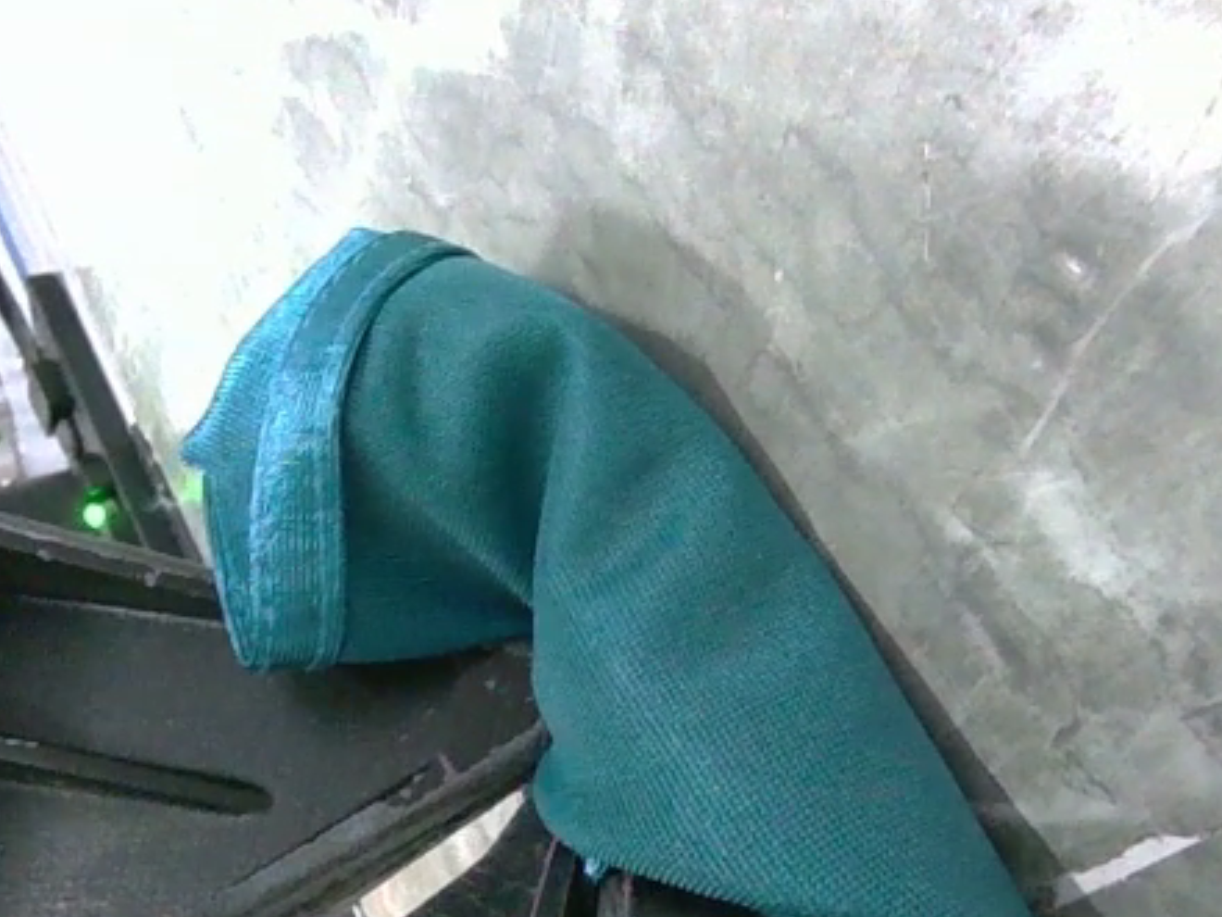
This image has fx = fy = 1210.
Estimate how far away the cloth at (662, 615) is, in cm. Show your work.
Real span ≈ 3.9 cm
Edge pixels: (545, 818), (749, 467)
Apparent span = √((749 - 545)² + (818 - 467)²) = 406 px
Distance from the camera = focal length · real span / apparent span = 1210 · 3.9 / 406 = 11.6 cm
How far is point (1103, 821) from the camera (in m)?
0.095
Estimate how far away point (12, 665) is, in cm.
13.5
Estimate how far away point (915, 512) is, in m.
0.102
